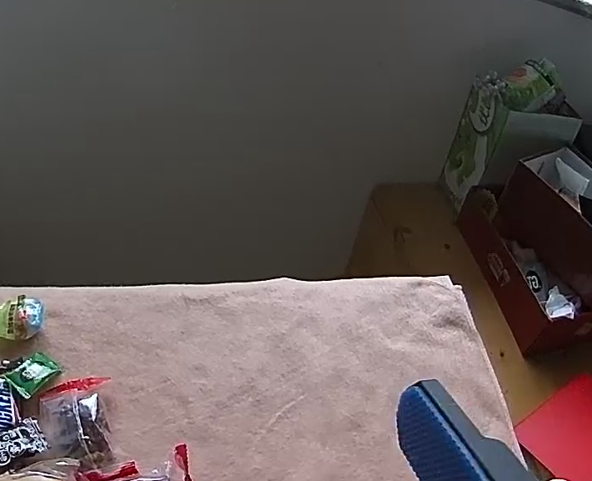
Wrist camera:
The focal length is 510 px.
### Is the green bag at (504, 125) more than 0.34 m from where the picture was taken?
yes

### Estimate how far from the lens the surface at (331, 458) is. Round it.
It's 0.33 m away.

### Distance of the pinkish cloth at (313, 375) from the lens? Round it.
Around 0.38 m.

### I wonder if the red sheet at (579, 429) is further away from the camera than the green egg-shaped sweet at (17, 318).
yes

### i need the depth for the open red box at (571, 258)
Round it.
Somewhere near 0.72 m.

